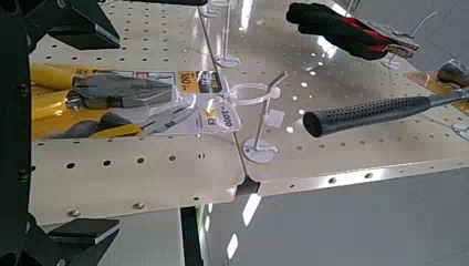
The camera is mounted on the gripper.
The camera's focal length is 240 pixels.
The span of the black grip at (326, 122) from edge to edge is 2 cm.
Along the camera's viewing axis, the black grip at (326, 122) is 19 cm out.
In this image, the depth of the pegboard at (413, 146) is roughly 31 cm.
